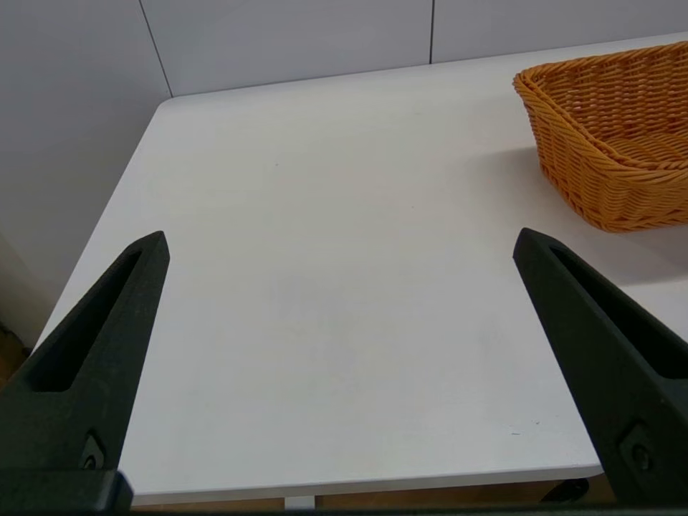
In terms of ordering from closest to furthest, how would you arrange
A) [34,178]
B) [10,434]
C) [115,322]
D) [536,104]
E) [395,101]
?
[10,434], [115,322], [536,104], [395,101], [34,178]

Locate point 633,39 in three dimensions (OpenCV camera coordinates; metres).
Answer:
(0.420, -0.318, 0.701)

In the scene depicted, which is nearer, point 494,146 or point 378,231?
point 378,231

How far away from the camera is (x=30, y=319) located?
1062 millimetres

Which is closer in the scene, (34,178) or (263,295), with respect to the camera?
(263,295)

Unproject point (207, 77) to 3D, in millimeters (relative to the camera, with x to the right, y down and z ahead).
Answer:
(-202, -266, 670)

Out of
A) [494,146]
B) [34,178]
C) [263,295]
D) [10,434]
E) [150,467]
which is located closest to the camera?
[10,434]

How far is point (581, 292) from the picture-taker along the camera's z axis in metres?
0.10

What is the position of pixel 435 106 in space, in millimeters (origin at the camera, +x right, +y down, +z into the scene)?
(116, -194, 603)

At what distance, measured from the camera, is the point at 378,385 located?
1.051ft

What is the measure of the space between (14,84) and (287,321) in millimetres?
607

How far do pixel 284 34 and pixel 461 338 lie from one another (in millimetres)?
504

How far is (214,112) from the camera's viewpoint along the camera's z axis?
636 mm

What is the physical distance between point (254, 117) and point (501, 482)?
51.1 cm

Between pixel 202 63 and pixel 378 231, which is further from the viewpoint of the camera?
pixel 202 63

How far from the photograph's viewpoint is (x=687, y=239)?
1.337 feet

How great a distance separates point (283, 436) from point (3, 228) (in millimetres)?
825

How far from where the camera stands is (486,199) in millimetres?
461

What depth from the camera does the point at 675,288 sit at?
0.37 meters

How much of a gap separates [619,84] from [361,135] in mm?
272

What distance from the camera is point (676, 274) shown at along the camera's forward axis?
380 mm

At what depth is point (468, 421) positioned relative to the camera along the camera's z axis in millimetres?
299

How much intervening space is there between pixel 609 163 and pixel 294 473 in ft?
1.01
